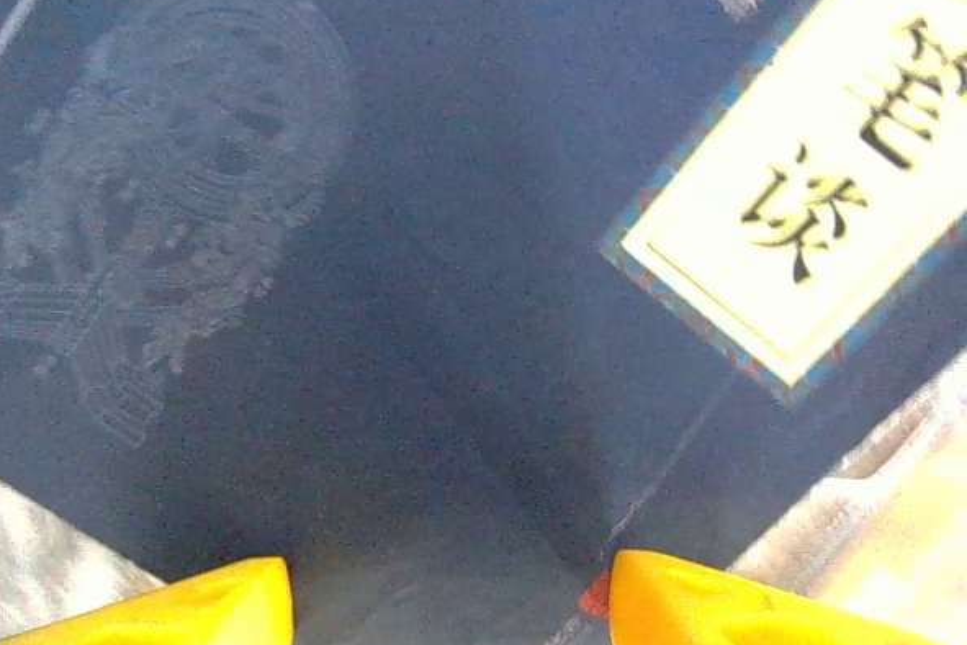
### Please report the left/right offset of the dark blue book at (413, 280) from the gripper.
0.2 inches to the left

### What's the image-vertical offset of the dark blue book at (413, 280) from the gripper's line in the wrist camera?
1.6 inches up

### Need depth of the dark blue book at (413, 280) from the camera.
3.7 inches

